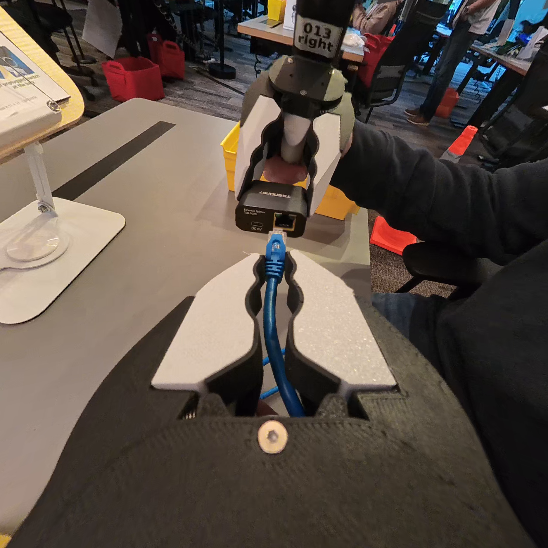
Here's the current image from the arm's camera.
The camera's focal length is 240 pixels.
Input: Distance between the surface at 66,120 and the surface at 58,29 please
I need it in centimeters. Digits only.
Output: 269.3
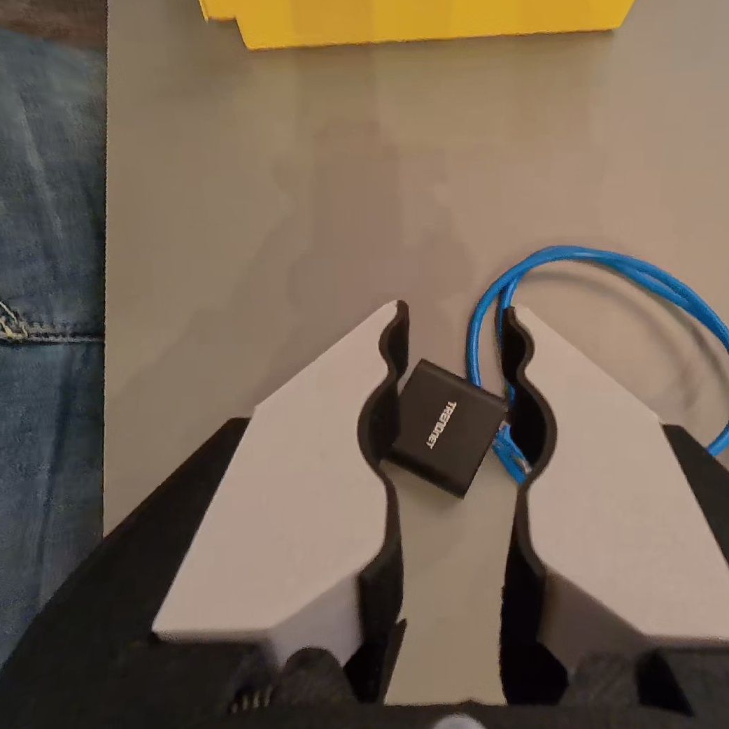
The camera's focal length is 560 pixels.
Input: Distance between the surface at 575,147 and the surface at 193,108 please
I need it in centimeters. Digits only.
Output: 24.2
